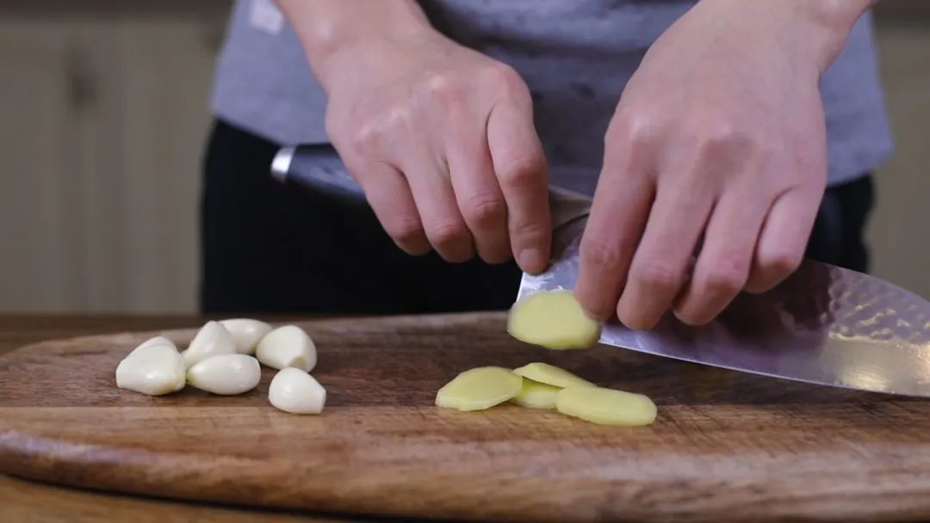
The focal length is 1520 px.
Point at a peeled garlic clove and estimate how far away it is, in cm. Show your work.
Position in the image: (225, 373)
Endpoints: (187, 376), (260, 372)
Span in the image = √((260 − 187)² + (376 − 372)²) = 73 px
Real span ≈ 2.7 cm
Distance from the camera = focal length × real span / span in the image = 1520 × 2.7 / 73 = 56.2 cm
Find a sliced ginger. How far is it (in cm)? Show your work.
Position in the image: (605, 406)
Endpoints: (555, 398), (654, 413)
Span in the image = √((654 − 555)² + (413 − 398)²) = 100 px
Real span ≈ 3.6 cm
Distance from the camera = focal length × real span / span in the image = 1520 × 3.6 / 100 = 54.7 cm
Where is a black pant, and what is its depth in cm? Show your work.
Position in the image: (359, 252)
Endpoints: (201, 243), (866, 252)
Span in the image = √((866 − 201)² + (252 − 243)²) = 665 px
Real span ≈ 32.2 cm
Distance from the camera = focal length × real span / span in the image = 1520 × 32.2 / 665 = 73.6 cm
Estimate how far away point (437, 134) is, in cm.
57.0
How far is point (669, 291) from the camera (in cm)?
53.4
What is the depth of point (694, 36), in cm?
54.6
